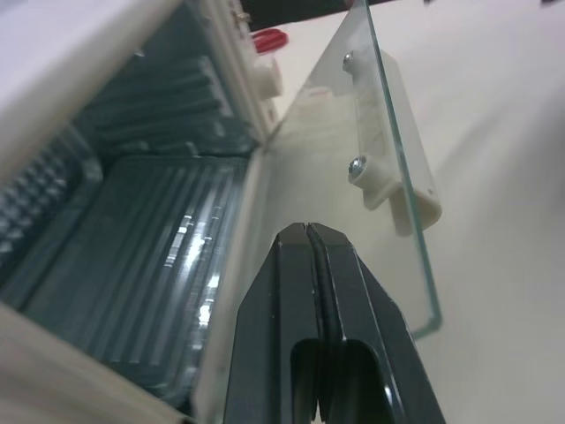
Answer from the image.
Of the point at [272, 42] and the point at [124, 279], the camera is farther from the point at [272, 42].
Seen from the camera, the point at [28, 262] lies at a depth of 28 centimeters.
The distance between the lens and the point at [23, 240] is 28 centimeters.
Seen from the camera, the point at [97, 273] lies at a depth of 27 centimeters.
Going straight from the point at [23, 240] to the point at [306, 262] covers 30 centimeters.
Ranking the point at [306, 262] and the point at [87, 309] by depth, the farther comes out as the point at [87, 309].
